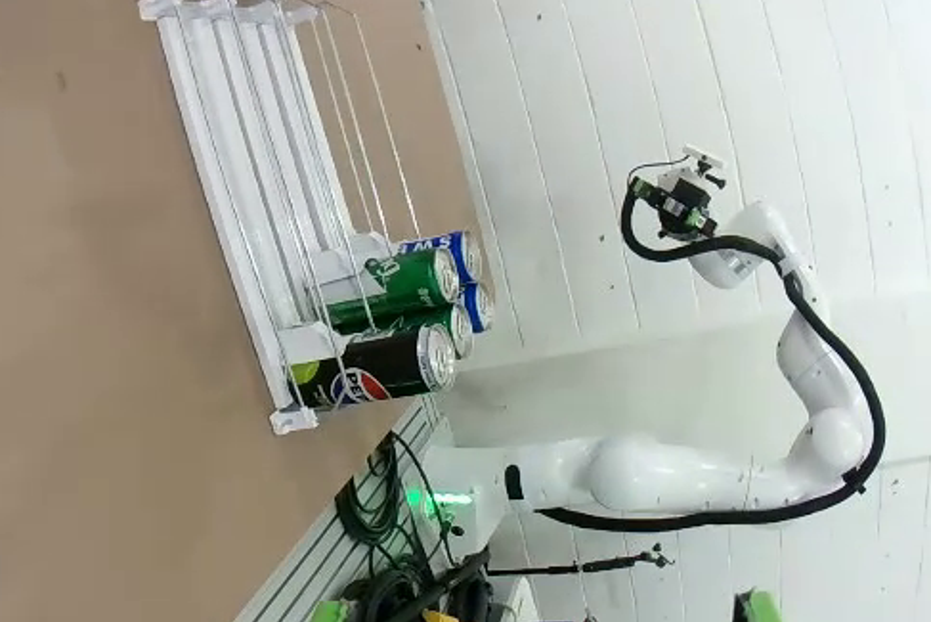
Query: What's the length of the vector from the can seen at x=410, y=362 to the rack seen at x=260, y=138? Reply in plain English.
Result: I get 25.4 cm.
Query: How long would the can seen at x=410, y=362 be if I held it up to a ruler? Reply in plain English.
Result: It comes to about 13.5 cm.
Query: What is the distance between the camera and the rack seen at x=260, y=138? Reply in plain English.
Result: 58.2 cm or so.
